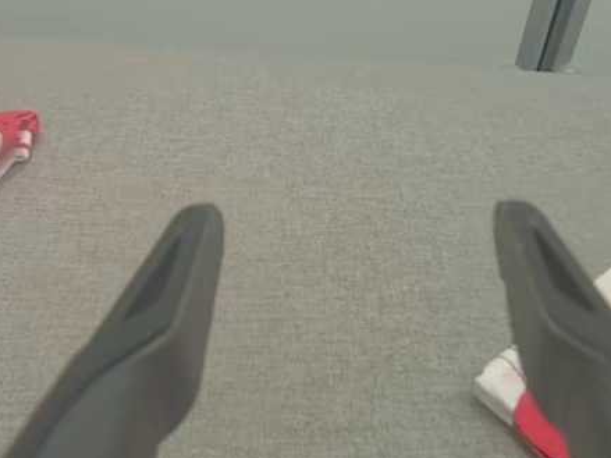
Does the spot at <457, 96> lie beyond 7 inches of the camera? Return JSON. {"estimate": true}
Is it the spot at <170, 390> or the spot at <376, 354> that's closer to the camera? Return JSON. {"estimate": "spot at <170, 390>"}
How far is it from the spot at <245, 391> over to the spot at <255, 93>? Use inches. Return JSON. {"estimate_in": 7.7}
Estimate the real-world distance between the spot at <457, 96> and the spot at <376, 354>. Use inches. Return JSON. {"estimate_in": 8.0}
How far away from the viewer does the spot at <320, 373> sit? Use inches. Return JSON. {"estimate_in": 9.1}
